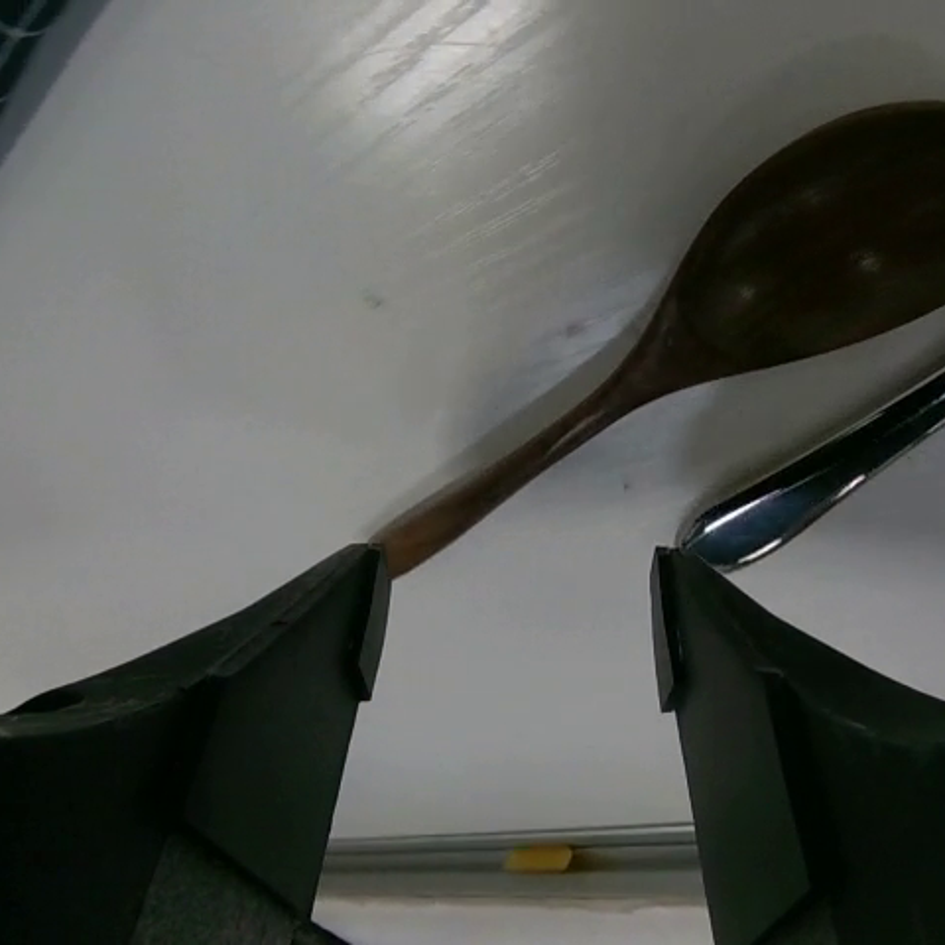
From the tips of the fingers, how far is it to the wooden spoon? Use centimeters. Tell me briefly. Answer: Distance from the fingertips to the wooden spoon: 8.7 cm.
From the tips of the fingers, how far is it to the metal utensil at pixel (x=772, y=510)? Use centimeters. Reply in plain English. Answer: Distance from the fingertips to the metal utensil at pixel (x=772, y=510): 5.1 cm.
